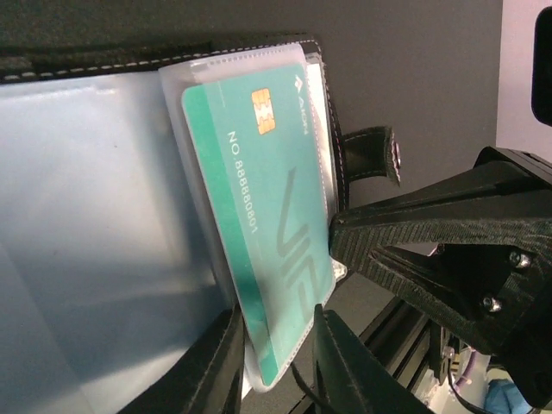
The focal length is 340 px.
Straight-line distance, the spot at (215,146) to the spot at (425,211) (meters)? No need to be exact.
about 0.08 meters
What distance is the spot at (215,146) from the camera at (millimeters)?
about 79 millimeters
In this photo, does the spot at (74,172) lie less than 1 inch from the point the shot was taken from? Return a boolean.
false
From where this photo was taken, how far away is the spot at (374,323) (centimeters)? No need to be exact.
about 23 centimeters
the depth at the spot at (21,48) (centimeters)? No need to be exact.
about 6 centimeters
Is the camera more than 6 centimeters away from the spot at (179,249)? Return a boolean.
true
